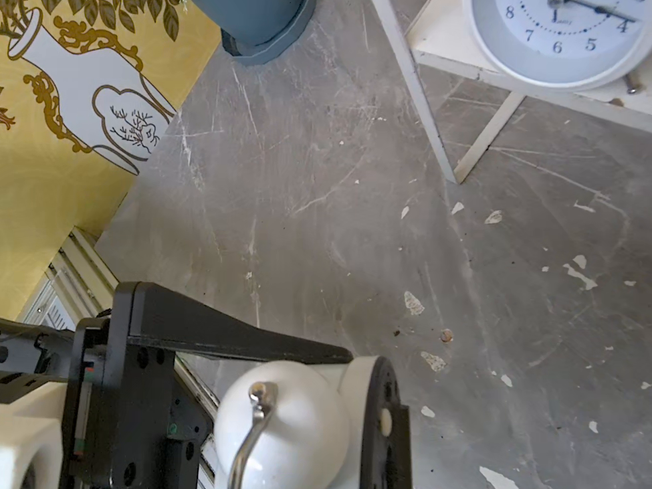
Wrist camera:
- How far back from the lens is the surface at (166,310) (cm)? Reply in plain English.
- 15.2 centimeters.
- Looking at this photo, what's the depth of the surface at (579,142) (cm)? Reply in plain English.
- I'd estimate 40.9 centimeters.
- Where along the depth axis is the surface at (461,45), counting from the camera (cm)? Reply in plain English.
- Maybe 28.0 centimeters.
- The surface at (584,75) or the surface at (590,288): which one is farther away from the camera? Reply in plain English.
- It's the surface at (590,288).
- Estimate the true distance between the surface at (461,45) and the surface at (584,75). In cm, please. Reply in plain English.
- ~7.6 centimeters
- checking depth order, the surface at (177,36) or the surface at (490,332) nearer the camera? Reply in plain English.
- That's the surface at (490,332).
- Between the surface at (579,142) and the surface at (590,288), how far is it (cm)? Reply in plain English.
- About 11.0 centimeters.
